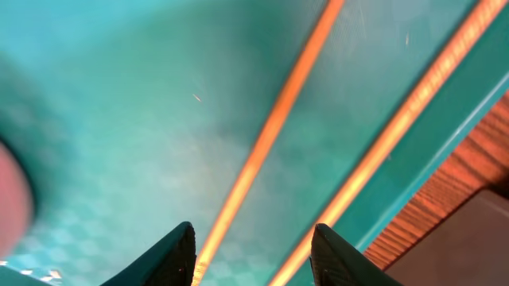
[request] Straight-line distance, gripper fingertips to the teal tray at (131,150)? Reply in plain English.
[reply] Measured at the fingertips, my distance to the teal tray is 82 millimetres.
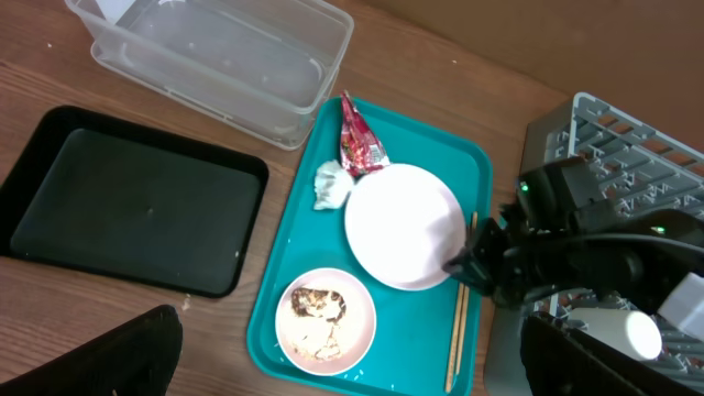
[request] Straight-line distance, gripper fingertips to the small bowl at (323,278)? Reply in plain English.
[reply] Measured at the fingertips, my distance to the small bowl at (323,278) is 379 millimetres.
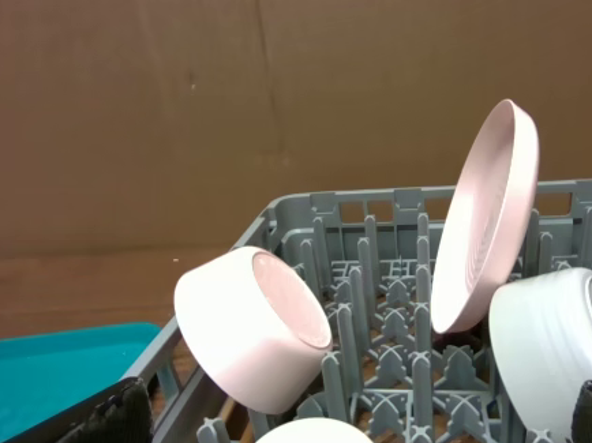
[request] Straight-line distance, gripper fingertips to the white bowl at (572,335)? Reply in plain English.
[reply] Measured at the fingertips, my distance to the white bowl at (572,335) is 148 millimetres.
